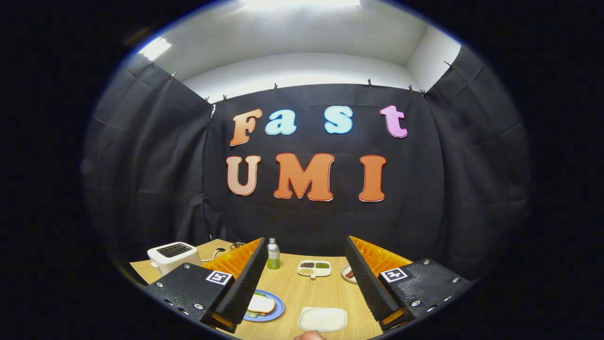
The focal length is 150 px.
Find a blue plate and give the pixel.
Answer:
[276, 311]

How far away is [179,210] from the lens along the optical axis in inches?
34.81

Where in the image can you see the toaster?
(172, 256)

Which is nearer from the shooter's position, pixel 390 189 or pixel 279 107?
pixel 390 189

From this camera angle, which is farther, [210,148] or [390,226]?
[210,148]

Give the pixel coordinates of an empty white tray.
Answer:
(322, 319)

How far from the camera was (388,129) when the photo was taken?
2.908ft

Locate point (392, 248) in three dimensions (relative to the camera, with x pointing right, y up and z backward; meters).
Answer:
(0.546, -0.527, -0.771)

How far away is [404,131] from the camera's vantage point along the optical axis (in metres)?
0.864

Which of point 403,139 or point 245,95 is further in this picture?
point 245,95

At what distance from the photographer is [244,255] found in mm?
105

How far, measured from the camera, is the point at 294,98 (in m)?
1.067

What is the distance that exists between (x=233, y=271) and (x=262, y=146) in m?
1.050

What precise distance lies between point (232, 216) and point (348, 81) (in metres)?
1.649

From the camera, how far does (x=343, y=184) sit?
0.894m

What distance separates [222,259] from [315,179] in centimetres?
84.7

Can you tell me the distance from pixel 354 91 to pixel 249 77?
120.6 centimetres

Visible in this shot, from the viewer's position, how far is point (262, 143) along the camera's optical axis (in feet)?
3.447

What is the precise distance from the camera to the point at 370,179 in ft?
2.852

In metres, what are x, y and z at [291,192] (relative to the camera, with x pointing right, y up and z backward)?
(-0.090, -0.115, -0.951)
